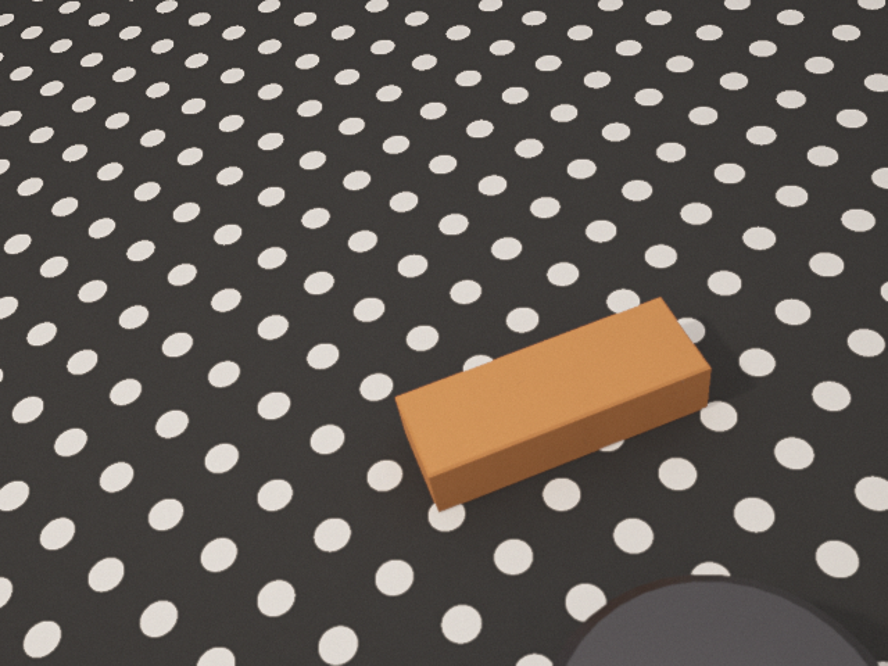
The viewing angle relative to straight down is 40 degrees.
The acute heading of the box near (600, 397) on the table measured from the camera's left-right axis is 20 degrees.
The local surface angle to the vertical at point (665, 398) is 0 degrees.
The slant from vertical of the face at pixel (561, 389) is 90 degrees.
